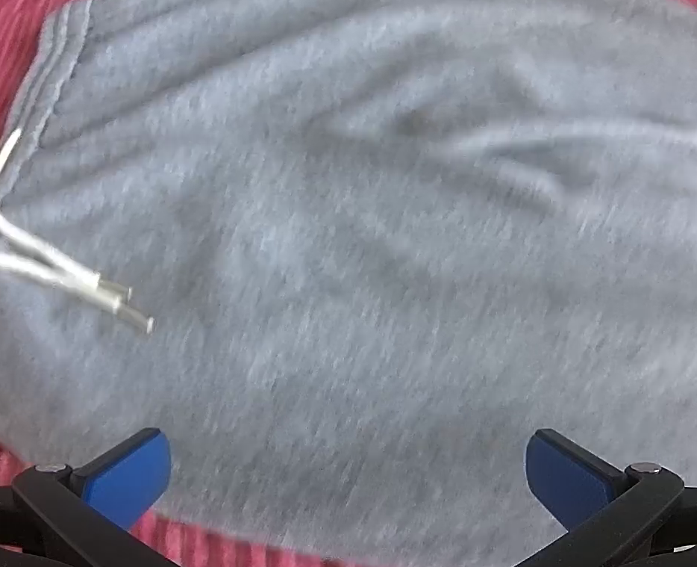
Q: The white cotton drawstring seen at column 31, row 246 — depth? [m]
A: Around 0.274 metres.
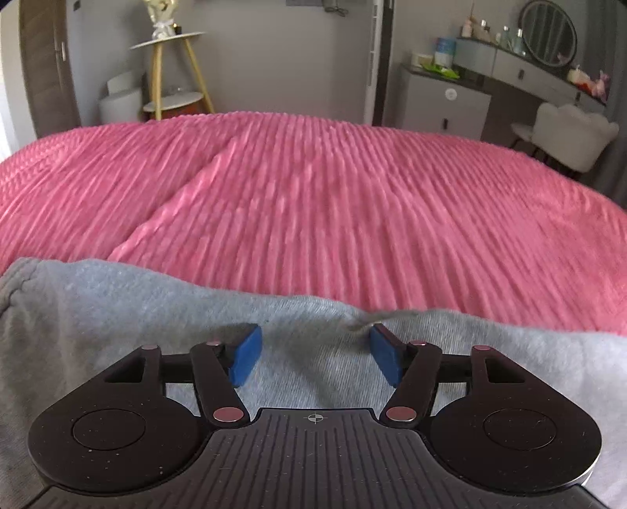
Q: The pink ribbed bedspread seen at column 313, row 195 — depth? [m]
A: Around 0.287 metres.
